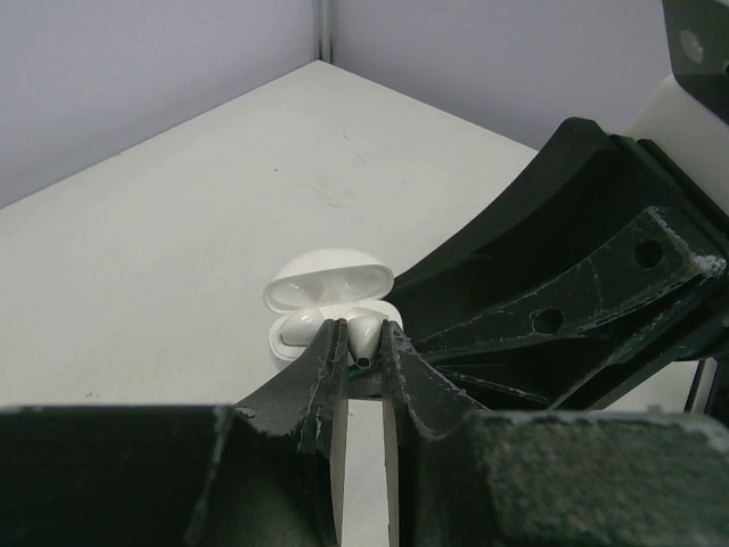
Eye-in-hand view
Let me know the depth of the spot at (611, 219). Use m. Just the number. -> 0.145
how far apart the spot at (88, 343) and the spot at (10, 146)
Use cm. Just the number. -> 28.4
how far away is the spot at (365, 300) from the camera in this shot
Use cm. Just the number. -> 16.7
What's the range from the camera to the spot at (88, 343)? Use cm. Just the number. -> 40.6
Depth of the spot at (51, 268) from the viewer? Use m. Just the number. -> 0.461
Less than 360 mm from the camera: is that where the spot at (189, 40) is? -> No
